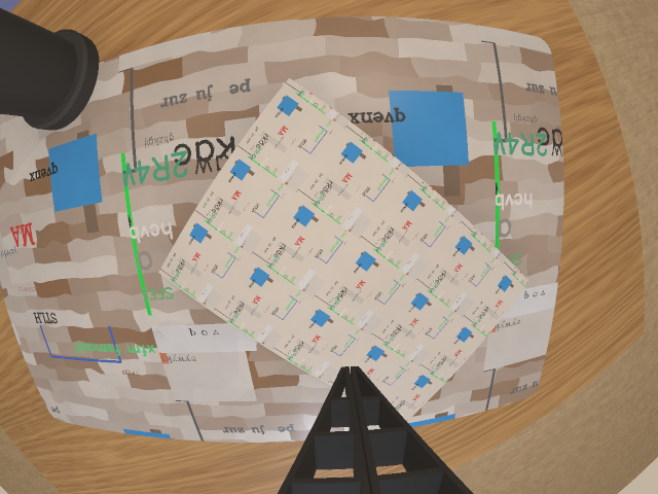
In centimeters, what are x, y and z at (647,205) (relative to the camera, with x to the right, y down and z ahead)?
(179.9, -23.5, 122.3)

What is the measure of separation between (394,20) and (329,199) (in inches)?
5.91

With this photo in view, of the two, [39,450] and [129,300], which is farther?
[39,450]

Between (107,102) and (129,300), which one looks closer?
(107,102)

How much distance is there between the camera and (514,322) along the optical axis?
0.265 metres

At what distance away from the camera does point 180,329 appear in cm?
24.9

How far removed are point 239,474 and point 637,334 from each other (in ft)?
1.741

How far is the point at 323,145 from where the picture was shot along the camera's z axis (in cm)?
20.6

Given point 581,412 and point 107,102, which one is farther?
point 581,412

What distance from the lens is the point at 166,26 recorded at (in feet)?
0.645

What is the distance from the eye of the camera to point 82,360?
0.252m

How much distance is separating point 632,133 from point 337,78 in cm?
190.9

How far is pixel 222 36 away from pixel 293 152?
11.2 cm

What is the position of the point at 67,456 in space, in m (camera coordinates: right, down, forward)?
(-0.364, 0.291, 0.286)

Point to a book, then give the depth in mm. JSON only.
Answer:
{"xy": [341, 255], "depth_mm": 223}

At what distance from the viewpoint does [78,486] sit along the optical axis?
301 mm

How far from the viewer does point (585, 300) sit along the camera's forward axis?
0.882 ft

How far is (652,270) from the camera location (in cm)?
131.6
